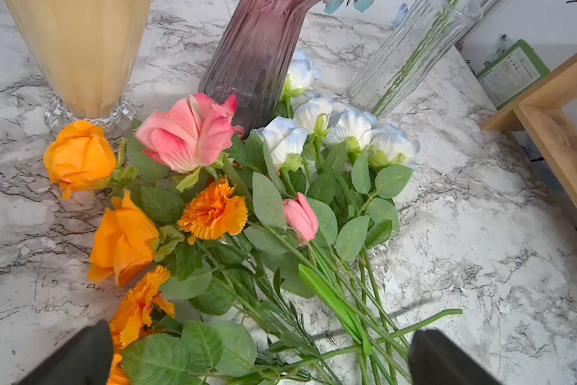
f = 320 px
What's the forward offset of the orange marigold at column 215, row 215 from the fingertips along the tool axis? No need to be exact.
=> About 16 centimeters
Give the end-effector-frame move to the purple vase, all three parts. No need to be exact.
=> Right: 1 centimeter, up: 7 centimeters, forward: 25 centimeters
What forward distance along the approach axis separates the fingertips from the orange rose at column 80, row 161? No need to be exact.
=> About 20 centimeters
